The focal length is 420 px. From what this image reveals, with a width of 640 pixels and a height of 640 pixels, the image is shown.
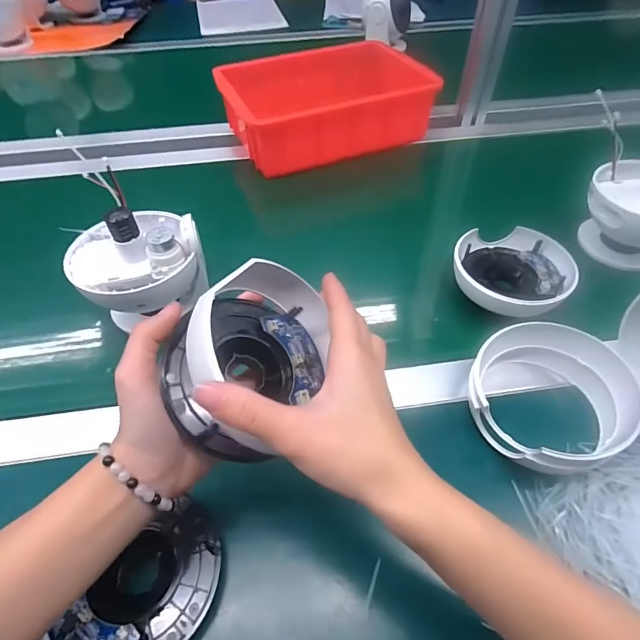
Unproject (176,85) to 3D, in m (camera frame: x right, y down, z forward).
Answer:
(-0.417, -0.683, 1.211)

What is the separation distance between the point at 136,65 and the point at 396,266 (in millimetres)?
925

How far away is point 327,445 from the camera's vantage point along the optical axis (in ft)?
0.603

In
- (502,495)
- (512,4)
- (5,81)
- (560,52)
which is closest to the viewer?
(502,495)

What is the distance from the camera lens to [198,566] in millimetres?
277

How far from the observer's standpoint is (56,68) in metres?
1.083

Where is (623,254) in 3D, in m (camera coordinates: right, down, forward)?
(0.352, -0.076, 0.484)

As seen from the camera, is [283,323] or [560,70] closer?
[283,323]

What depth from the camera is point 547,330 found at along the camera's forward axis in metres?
0.370

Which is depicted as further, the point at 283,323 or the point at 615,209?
the point at 615,209

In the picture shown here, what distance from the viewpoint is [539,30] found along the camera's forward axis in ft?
5.173

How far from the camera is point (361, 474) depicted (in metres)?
0.187

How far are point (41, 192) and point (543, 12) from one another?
195.3cm

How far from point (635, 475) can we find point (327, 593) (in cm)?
24.7

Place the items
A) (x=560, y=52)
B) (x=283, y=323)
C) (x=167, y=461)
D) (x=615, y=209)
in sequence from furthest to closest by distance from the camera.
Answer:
(x=560, y=52) > (x=615, y=209) > (x=283, y=323) > (x=167, y=461)

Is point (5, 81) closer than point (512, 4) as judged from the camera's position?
No

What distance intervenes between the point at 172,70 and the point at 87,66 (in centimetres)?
21.6

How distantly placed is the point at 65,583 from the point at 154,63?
51.62 inches

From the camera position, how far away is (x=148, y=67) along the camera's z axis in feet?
3.801

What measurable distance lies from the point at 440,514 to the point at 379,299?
75.7 centimetres

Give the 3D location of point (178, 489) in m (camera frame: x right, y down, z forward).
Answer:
(-0.080, 0.096, 0.237)

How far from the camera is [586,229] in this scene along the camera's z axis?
0.508m

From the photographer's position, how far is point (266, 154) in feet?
1.860
